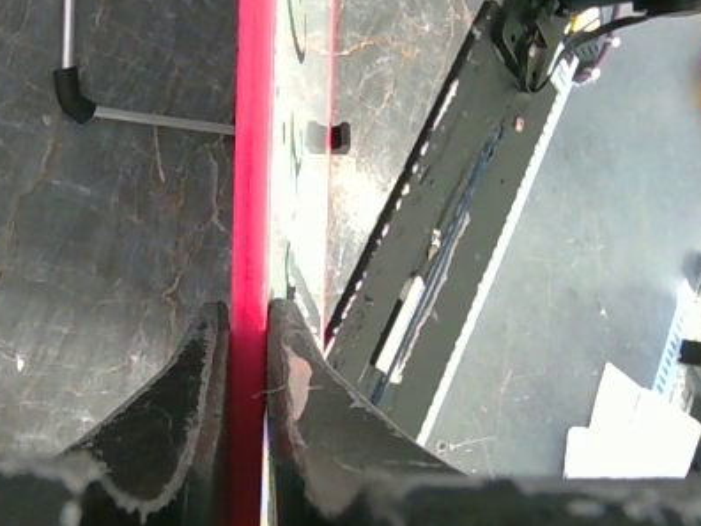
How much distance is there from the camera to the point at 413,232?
51.9 centimetres

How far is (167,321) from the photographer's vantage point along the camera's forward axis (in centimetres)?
37.2

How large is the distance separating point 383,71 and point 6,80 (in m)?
0.249

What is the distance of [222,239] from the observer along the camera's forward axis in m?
0.394

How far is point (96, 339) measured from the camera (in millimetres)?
344

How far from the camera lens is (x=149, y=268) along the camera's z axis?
0.362 m

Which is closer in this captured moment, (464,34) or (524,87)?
(464,34)

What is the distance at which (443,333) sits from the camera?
551 mm

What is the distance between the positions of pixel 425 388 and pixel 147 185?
26.6 cm

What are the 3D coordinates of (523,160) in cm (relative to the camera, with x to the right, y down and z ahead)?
(13.2, -8.1, 61.2)

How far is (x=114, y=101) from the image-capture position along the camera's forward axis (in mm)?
339

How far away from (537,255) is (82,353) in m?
0.409

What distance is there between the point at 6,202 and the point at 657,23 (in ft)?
2.279

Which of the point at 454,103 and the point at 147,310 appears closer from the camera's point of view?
the point at 147,310

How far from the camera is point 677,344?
877 millimetres

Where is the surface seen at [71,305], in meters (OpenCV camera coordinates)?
(-0.126, 0.019, 0.333)

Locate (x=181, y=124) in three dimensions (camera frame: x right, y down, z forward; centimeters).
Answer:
(-8.4, -6.8, 36.8)

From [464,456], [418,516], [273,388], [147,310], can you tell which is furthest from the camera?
[464,456]

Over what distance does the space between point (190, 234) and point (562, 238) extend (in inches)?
15.41

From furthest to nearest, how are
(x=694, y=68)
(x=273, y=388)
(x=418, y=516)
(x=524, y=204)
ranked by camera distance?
(x=694, y=68) > (x=524, y=204) > (x=273, y=388) > (x=418, y=516)

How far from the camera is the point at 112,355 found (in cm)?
35.0

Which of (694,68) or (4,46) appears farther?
(694,68)

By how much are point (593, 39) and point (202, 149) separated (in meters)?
0.420
